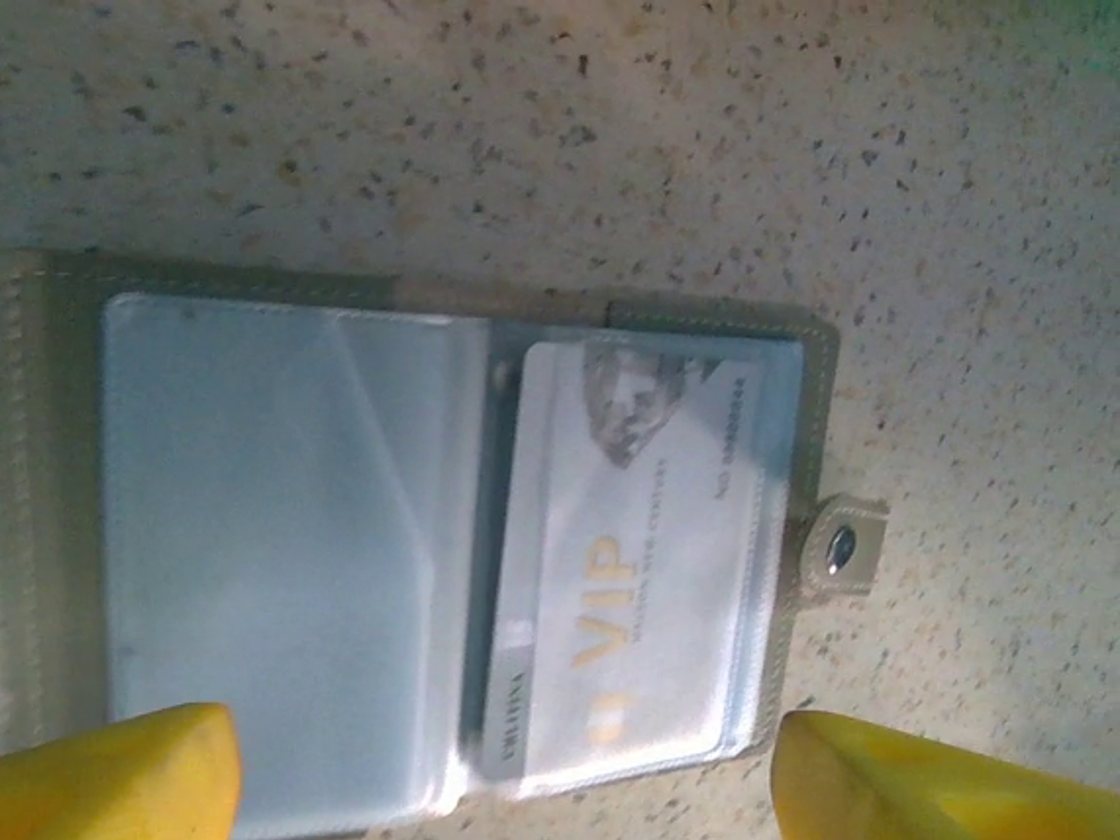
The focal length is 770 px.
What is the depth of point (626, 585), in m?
0.154
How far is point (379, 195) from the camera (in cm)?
12.9
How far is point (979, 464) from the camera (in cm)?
19.9
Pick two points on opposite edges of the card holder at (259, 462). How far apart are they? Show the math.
Real size ≈ 10.2 cm
Edge pixels: (426, 279), (426, 815)
Apparent size = 815 - 279 = 536 px
